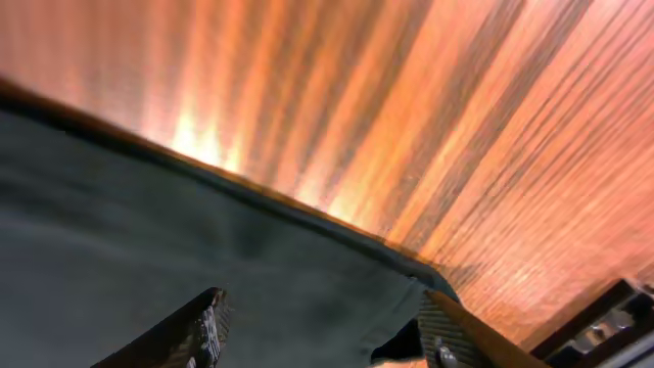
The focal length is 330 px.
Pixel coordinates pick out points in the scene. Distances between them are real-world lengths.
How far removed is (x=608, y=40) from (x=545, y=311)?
10.9 centimetres

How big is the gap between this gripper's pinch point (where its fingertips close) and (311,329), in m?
0.05

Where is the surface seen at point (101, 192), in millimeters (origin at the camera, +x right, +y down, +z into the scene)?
(-63, 3, 93)

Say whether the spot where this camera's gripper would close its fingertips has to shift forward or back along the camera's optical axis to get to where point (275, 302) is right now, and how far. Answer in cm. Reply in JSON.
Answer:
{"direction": "forward", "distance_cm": 3.0}

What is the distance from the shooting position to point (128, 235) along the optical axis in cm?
10.3

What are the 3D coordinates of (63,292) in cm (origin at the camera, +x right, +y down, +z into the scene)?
(-9.2, 3.9, 11.6)

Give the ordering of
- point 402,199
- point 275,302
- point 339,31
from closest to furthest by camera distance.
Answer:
point 339,31 < point 402,199 < point 275,302

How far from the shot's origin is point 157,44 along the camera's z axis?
72mm

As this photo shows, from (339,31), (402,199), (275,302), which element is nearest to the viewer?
(339,31)

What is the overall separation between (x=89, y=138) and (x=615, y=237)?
0.17 meters

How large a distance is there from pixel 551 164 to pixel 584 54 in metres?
0.03

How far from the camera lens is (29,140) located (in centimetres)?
8.3

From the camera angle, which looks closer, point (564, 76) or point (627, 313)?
point (564, 76)

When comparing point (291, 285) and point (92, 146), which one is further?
point (291, 285)

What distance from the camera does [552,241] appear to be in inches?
4.50

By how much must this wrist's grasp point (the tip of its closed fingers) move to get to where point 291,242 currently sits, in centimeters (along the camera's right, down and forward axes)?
(-1.0, -1.5, 1.3)

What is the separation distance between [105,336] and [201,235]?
0.240ft

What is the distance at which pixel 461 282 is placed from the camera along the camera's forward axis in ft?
0.41

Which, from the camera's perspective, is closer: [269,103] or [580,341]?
[269,103]

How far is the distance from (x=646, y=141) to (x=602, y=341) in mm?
86

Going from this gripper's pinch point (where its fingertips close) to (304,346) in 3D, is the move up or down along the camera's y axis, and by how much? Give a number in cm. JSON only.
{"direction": "down", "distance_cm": 3.6}

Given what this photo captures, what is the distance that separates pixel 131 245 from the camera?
0.10 meters

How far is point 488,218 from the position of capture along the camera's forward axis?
10.6 centimetres

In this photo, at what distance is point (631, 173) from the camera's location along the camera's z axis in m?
0.10

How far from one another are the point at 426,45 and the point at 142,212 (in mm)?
90

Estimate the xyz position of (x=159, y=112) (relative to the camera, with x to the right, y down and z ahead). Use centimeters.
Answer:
(-4.0, -1.7, 8.1)

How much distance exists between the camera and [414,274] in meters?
0.12
